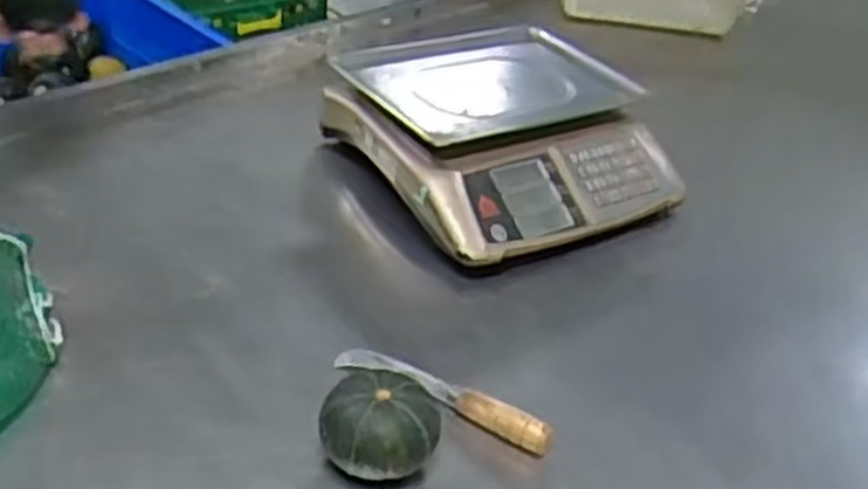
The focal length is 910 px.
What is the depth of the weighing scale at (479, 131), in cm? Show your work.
Opposite edges: (322, 131), (652, 134)
Actual size ~ 39.9 cm
Size in pixels = sqrt((652 - 322)**2 + (134 - 131)**2) = 330 px
Depth = focal length * actual size / size in pixels = 910 * 39.9 / 330 = 110.0 cm
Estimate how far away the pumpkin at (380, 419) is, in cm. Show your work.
Opposite edges: (318, 425), (441, 425)
Actual size ~ 9.8 cm
Size in pixels = 441 - 318 = 123 px
Depth = focal length * actual size / size in pixels = 910 * 9.8 / 123 = 72.5 cm
